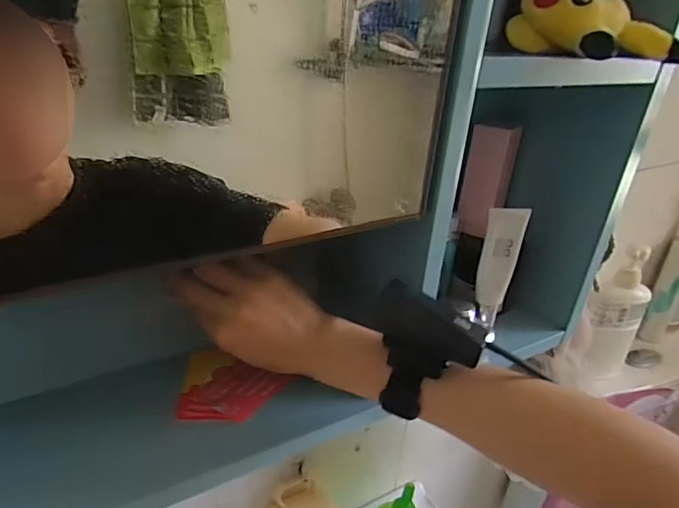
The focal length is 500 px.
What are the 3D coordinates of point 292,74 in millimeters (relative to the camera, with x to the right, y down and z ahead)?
(-143, -531, 1529)

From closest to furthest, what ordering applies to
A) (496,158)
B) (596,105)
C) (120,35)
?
(596,105) < (496,158) < (120,35)

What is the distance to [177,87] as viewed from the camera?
126.0 cm

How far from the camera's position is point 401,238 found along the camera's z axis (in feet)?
1.205

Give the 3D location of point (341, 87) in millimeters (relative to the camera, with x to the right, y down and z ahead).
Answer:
(0, -495, 1545)

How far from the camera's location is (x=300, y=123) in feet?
5.284

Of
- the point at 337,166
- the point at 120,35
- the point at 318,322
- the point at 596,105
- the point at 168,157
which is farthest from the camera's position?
the point at 337,166

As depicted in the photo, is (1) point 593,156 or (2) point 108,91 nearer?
(1) point 593,156

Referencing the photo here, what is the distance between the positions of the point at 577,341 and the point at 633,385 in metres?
0.366

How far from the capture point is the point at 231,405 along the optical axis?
393 millimetres

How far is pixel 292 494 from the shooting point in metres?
0.627

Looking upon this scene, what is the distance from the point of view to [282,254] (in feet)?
1.444

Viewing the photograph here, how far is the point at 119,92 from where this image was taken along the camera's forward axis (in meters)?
1.191

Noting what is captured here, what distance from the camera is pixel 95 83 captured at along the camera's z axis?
3.764 ft

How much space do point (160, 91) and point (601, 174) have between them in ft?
3.531

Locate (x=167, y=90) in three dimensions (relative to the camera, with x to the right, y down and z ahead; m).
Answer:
(-0.431, -0.407, 1.254)

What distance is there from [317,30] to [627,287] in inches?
42.75

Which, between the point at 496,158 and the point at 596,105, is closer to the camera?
the point at 596,105

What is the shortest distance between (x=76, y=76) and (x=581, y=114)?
0.509m

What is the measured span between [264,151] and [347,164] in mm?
276

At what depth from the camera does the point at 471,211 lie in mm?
550

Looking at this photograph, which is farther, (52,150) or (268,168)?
(268,168)

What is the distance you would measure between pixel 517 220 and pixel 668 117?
0.744 m
